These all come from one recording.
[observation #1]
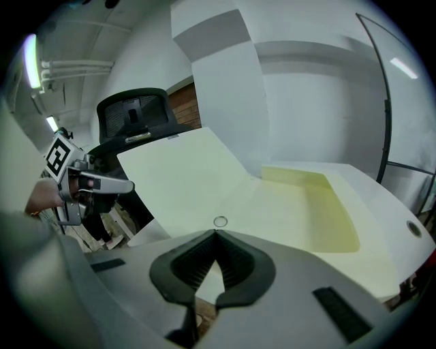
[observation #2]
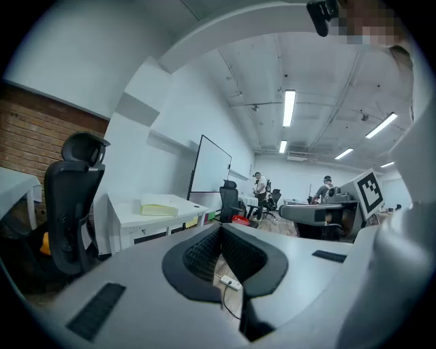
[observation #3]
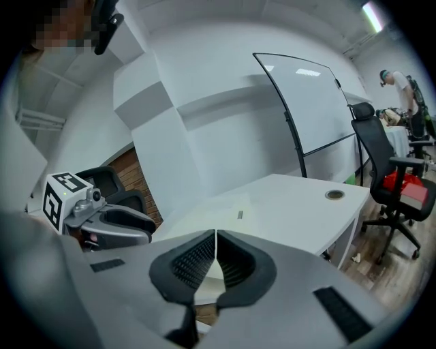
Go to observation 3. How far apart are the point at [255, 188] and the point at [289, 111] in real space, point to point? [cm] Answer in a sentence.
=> The point at [289, 111] lies at a distance from the point at [255, 188] of about 56.5 cm.
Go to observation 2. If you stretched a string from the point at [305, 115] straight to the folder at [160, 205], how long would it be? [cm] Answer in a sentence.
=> The distance from the point at [305, 115] to the folder at [160, 205] is 385.2 cm.
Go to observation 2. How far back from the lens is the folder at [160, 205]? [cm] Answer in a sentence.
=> Measured from the camera, the folder at [160, 205] is 59.7 cm away.
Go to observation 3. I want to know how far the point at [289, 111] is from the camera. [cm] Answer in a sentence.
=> In camera coordinates, the point at [289, 111] has a depth of 53.5 cm.
